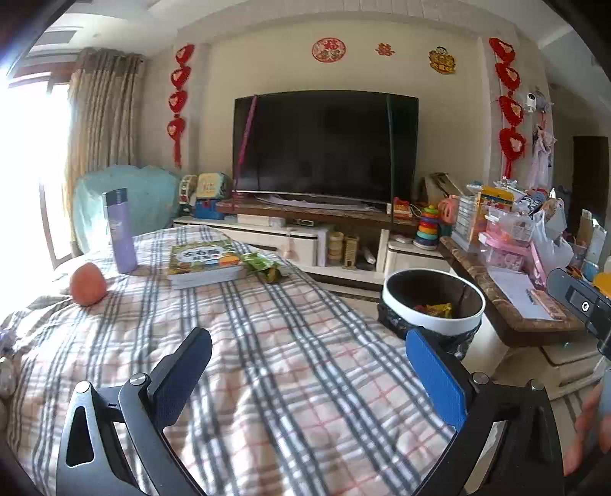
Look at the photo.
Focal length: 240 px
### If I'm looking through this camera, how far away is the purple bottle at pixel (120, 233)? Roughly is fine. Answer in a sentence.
I'd say 0.41 m.

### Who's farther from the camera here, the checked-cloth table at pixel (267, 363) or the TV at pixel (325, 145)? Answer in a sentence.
The TV lies farther out.

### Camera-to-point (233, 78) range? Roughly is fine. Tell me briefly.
Somewhere near 1.44 m.

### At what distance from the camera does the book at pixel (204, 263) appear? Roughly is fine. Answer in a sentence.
It's 0.47 m away.

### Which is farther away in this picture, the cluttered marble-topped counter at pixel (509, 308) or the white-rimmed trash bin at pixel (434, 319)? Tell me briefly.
The cluttered marble-topped counter, I'd say.

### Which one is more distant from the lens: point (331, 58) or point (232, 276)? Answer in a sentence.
Point (331, 58) is more distant.

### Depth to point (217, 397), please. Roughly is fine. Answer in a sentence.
It's 0.21 m away.

